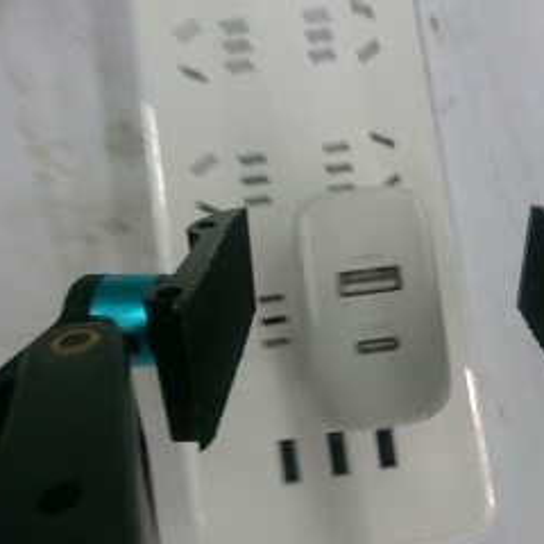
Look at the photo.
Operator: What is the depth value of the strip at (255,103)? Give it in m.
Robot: Looks like 0.144 m.
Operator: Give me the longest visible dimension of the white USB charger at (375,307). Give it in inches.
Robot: It's 2.6 in long.
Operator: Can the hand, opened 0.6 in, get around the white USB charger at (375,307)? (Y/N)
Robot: N.
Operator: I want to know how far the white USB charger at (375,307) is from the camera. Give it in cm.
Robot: 13.8 cm or so.
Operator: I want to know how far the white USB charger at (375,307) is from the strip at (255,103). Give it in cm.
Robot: I get 6.9 cm.
